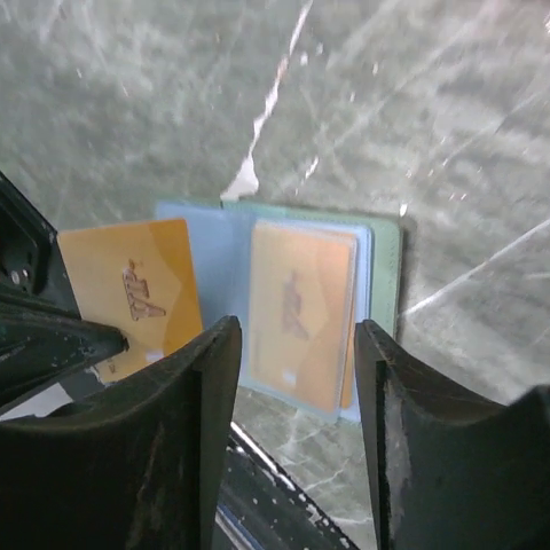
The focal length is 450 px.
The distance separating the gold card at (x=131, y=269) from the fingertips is 9.8cm.
